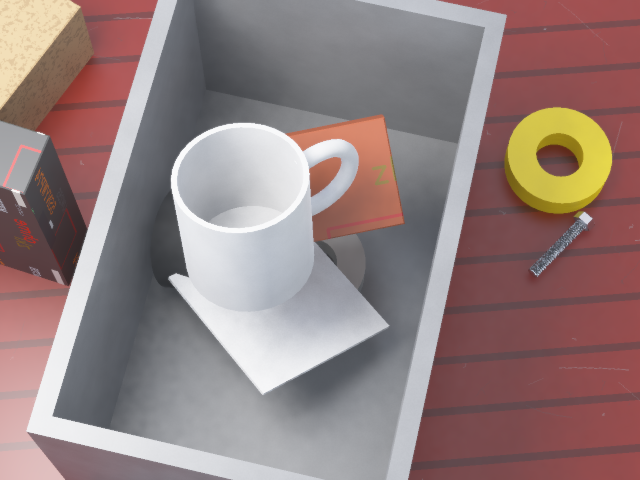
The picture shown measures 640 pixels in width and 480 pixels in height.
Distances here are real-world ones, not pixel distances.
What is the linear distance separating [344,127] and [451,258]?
4.37 inches

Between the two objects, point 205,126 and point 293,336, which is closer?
point 293,336

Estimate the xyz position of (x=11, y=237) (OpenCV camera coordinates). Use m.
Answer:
(-0.191, -0.002, 0.918)

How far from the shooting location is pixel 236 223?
864mm

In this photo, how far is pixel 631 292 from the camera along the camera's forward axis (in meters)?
0.984

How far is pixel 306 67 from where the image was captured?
0.962 meters

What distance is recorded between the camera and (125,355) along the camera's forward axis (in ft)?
3.110

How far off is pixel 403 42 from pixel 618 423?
28.2cm

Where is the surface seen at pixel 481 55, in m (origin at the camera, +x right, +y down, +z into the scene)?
(0.093, -0.106, 0.854)

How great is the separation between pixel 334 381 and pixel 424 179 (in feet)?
0.506

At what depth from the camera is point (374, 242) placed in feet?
3.254

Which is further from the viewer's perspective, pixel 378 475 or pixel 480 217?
pixel 480 217

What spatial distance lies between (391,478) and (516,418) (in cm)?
20.6

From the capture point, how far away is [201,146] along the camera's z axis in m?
0.812

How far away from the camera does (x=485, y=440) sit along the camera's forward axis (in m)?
0.949

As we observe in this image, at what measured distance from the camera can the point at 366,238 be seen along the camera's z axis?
0.993 m

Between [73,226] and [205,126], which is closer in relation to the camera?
[73,226]
